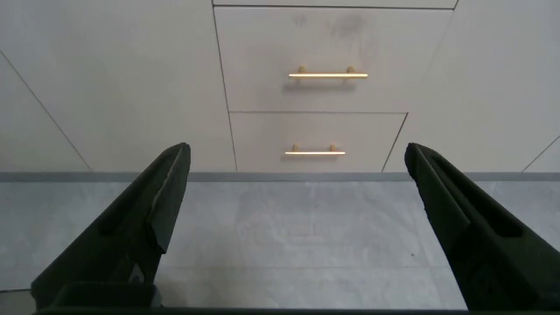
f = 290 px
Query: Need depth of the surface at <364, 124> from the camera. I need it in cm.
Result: 64.6 cm
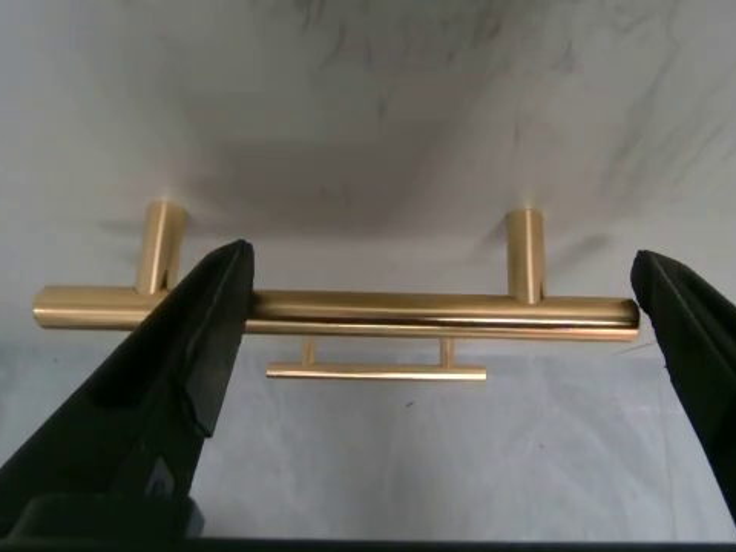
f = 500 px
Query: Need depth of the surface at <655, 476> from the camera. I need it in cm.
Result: 47.9 cm
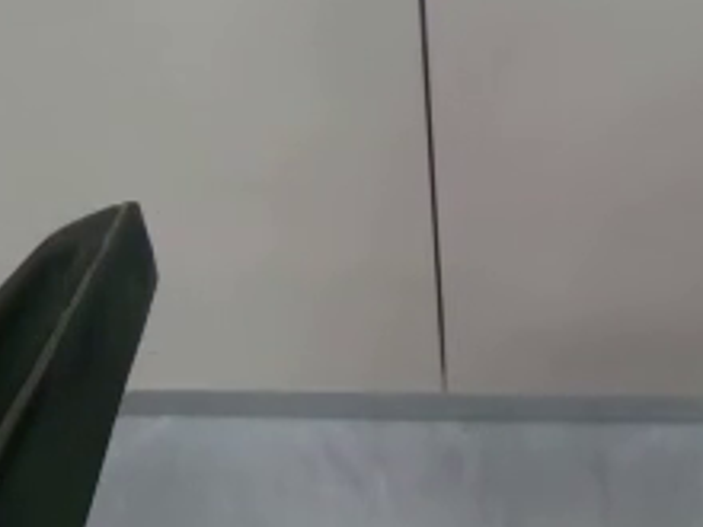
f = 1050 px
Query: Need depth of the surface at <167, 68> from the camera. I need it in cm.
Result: 50.6 cm
